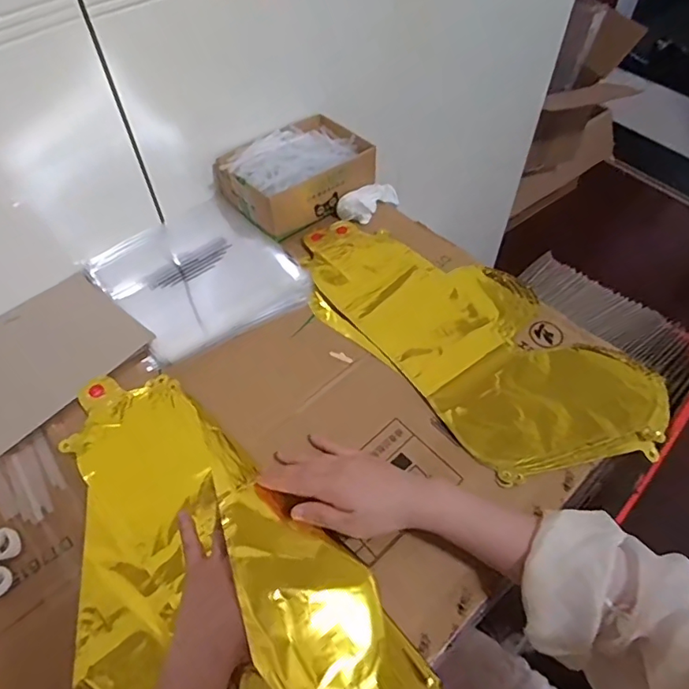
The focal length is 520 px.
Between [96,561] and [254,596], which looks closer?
[254,596]

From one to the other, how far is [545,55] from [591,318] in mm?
647

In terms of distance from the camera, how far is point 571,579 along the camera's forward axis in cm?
39.1

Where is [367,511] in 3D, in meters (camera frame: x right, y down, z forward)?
(0.020, 0.143, 0.450)

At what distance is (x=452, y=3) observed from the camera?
48.52 inches

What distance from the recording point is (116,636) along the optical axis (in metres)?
0.43

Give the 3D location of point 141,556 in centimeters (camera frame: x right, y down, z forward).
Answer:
(-17.9, 18.6, 46.1)

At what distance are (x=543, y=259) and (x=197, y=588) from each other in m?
0.86

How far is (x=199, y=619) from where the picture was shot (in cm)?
40.8

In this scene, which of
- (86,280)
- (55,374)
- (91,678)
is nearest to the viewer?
(91,678)

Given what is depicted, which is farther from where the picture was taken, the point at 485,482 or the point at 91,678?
the point at 485,482

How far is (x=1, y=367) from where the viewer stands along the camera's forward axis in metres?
0.59

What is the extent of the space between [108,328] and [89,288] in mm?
67

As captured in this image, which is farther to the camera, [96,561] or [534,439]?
[534,439]

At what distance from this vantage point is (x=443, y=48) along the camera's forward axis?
133.5 cm

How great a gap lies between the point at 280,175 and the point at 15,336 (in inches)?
14.96

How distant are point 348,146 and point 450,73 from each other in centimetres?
81.9

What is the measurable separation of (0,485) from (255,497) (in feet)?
0.82

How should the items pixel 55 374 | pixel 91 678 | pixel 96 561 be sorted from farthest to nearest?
1. pixel 55 374
2. pixel 96 561
3. pixel 91 678

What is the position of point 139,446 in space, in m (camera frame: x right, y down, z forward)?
(-0.205, 0.102, 0.524)

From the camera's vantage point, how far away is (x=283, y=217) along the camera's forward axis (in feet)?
2.27

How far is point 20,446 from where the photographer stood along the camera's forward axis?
1.726 ft

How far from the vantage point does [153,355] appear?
587 millimetres
